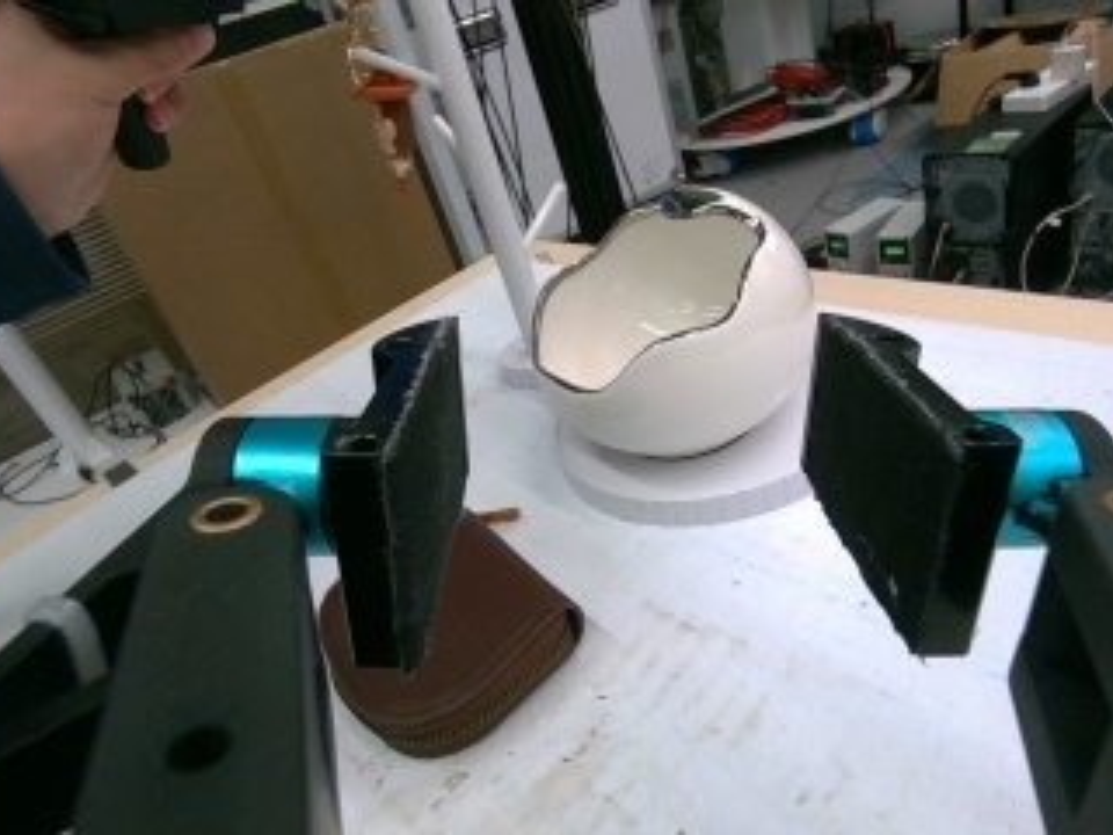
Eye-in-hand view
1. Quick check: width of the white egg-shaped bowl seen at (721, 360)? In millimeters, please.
122 mm
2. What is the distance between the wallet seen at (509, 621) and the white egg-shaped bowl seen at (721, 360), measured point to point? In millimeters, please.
133 mm
